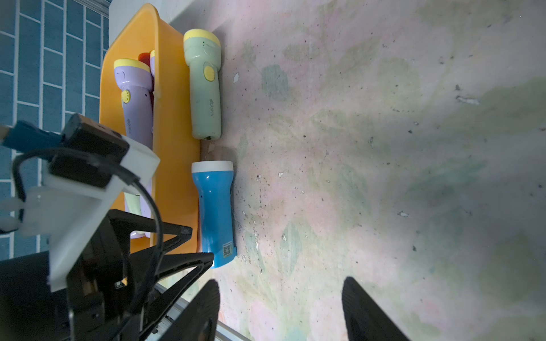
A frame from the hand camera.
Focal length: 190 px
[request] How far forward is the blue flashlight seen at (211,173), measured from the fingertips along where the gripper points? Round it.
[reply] ~13 cm.
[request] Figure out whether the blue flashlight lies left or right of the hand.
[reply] Left.
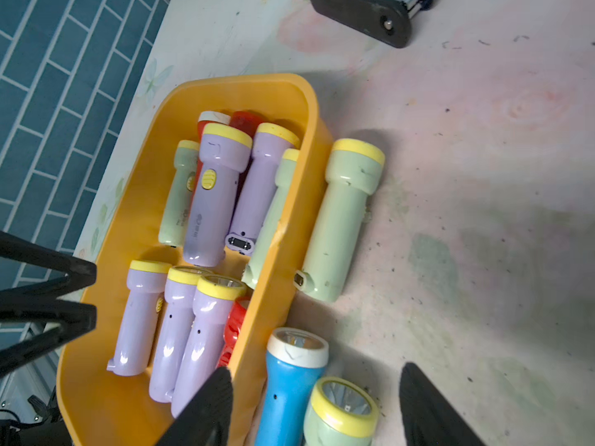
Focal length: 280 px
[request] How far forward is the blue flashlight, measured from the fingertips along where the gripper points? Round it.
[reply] ~7 cm.
